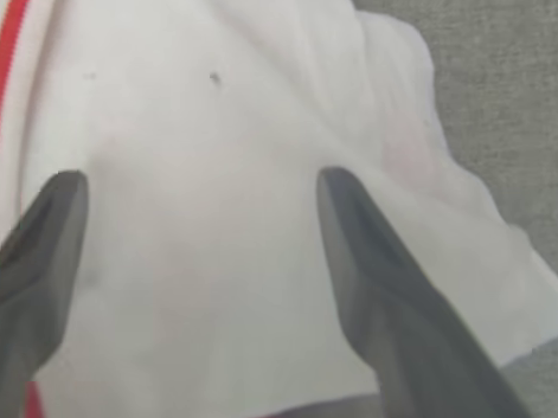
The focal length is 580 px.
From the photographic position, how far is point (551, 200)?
148 millimetres

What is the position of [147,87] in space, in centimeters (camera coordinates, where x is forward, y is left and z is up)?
(11.6, 2.7, 2.5)

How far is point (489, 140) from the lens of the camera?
5.84 inches

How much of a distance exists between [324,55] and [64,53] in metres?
0.055

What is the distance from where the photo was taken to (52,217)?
8.9cm

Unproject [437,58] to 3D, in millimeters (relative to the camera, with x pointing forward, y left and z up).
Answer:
(149, -40, 38)

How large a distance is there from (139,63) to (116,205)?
30 mm

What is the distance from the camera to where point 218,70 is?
0.116m

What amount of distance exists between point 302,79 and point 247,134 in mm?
19

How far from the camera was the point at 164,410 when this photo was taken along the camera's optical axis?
117 millimetres

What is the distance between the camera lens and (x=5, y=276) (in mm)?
78

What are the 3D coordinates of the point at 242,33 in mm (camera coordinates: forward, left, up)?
(119, 8, 37)

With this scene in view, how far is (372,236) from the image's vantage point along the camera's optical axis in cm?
9.0

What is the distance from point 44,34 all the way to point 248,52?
0.141 feet

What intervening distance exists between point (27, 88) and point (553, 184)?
0.407 feet

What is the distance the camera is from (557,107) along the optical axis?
0.483 ft

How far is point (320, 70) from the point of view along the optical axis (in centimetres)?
12.4

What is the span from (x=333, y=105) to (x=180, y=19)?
0.037 metres
